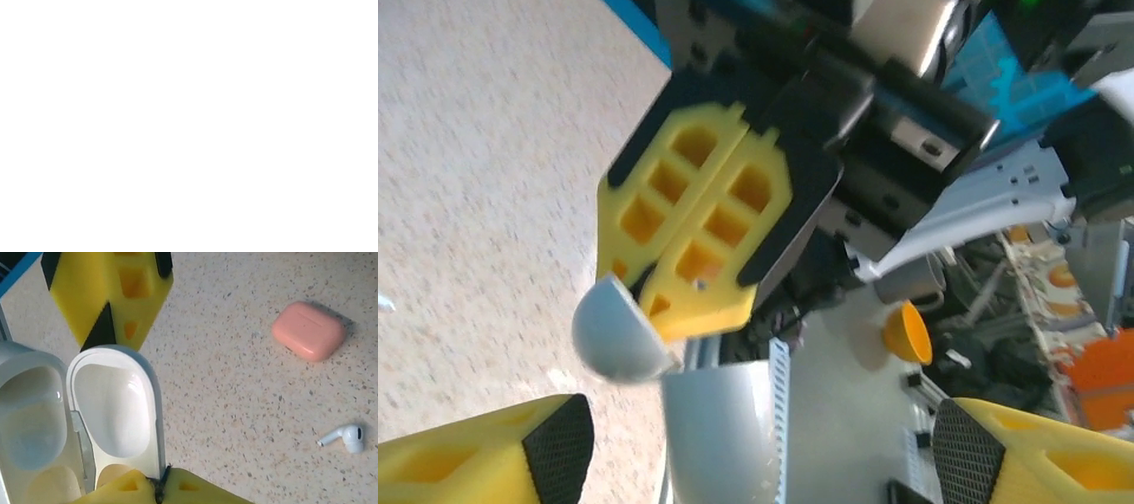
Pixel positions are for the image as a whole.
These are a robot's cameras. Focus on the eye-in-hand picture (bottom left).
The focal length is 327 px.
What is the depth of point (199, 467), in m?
0.312
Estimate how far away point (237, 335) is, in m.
0.346
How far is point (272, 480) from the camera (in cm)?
27.6
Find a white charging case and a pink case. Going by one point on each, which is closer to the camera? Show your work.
White charging case: at (113, 406), depth ≈ 9.1 cm
Pink case: at (308, 329), depth ≈ 28.8 cm
Depths: 9.1 < 28.8
Closer: white charging case
